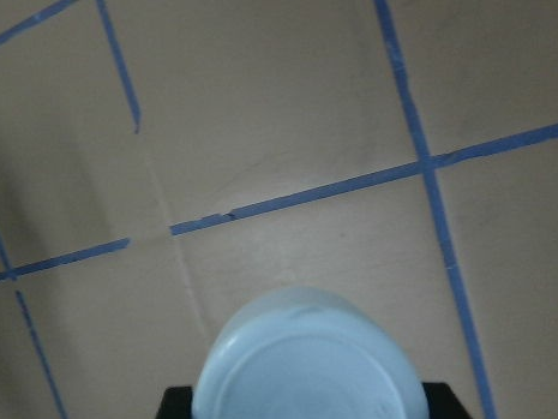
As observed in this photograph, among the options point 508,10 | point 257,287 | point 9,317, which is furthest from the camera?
point 9,317

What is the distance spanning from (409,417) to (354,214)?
1.112 ft

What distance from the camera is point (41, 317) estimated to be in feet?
2.113

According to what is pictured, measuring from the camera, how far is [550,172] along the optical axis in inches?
16.02

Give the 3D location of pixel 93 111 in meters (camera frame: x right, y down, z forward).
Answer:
(-0.183, -0.097, 0.546)

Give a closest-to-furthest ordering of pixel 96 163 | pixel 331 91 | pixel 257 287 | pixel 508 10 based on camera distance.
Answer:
pixel 508 10 → pixel 331 91 → pixel 257 287 → pixel 96 163

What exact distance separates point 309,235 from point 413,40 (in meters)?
0.181

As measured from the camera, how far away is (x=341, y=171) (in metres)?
0.465

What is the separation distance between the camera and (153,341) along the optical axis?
58.8 centimetres

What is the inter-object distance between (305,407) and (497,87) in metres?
0.337

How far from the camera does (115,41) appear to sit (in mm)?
518

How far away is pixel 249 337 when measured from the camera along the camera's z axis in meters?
0.140

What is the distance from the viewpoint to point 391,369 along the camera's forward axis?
137 mm

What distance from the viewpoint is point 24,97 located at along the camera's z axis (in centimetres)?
57.5

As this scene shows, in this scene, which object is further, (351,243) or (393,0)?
(351,243)

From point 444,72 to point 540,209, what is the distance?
12.3 cm

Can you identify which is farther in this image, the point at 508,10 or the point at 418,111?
the point at 418,111

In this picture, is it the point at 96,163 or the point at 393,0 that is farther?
the point at 96,163

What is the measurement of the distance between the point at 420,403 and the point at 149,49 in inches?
17.43

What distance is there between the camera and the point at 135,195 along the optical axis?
1.810 ft

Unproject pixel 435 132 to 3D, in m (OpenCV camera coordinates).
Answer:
(0.119, -0.059, 0.430)

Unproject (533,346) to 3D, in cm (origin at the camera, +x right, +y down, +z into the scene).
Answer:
(19.9, 10.7, 44.1)

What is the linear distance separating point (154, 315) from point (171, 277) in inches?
2.00
